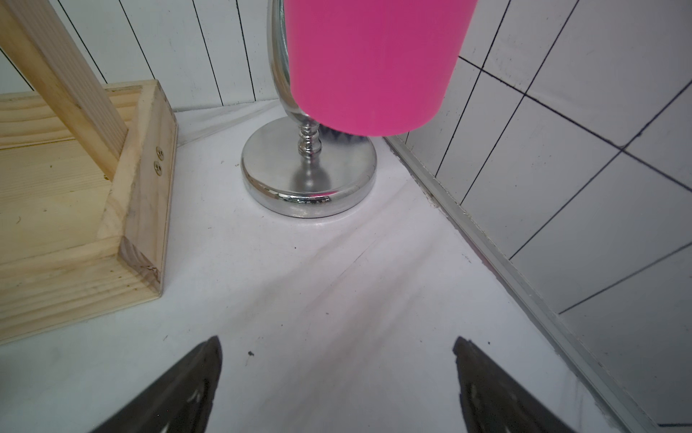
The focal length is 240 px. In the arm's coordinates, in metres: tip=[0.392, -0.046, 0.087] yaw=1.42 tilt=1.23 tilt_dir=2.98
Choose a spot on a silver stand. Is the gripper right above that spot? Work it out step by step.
Silver stand: at (308, 180)
Spot straight below the gripper: (332, 394)
Offset right in the image ≈ -0.028 m
Offset up in the image ≈ 0.156 m
Image right, in the arm's axes = (cos(yaw), sin(yaw)) = (cos(1.42), sin(1.42)) = (0.150, 0.989)
Image up, in the arm's axes = (-sin(yaw), cos(yaw)) = (-0.989, 0.150)
Move = offset right × image right + offset up × image up = -0.028 × (0.150, 0.989) + 0.156 × (-0.989, 0.150) = (-0.158, -0.004) m
New position = tip + move = (0.392, -0.046) + (-0.158, -0.004) = (0.234, -0.050) m
Distance to move = √((-0.158)² + (-0.004)²) = 0.158 m
Lined up (within 0.02 m)? 0.158 ≥ 0.02, so no
